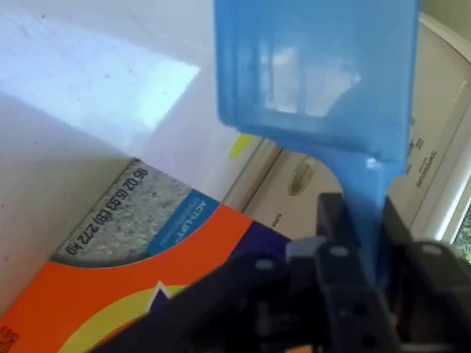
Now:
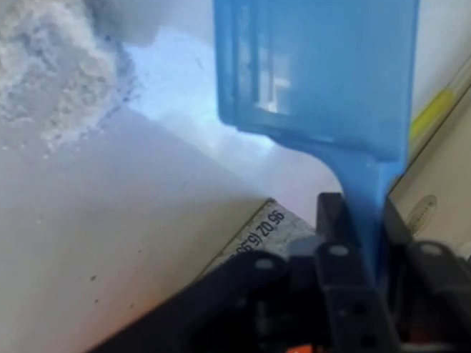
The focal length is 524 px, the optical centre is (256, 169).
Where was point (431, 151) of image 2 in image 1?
hidden
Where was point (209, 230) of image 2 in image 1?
[75, 188]
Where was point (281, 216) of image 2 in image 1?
[145, 172]
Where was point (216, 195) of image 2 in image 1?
[74, 154]
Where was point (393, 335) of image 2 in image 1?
on the gripper
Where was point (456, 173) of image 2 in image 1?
hidden
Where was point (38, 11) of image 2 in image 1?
out of view
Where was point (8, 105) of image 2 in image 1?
out of view
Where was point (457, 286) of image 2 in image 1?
on the gripper
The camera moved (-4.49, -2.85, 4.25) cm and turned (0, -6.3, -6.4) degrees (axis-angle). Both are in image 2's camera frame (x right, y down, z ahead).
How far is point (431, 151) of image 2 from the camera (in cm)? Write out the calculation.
In image 1: hidden, so can't triangulate
Estimated depth ≈ 49.8 cm
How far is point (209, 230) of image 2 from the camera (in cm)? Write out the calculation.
In image 1: (75, 188)
Lens distortion: small
Corrected for the turn = (75, 188) rotated by (0, 6.3, 6.4) degrees = (136, 171)
Parallax in x = 136 - 209 = -73 px
Pixels from centre = 136 - 256 = -120 px
Depth = (focal length × move right - pixels from centre × move ahead) / parallax = (524 × (-4.49) - (-120) × 4.25) / (-73) = (-2352.76 - (-510)) / (-73) = -1842.76 / (-73) = 25.2 cm
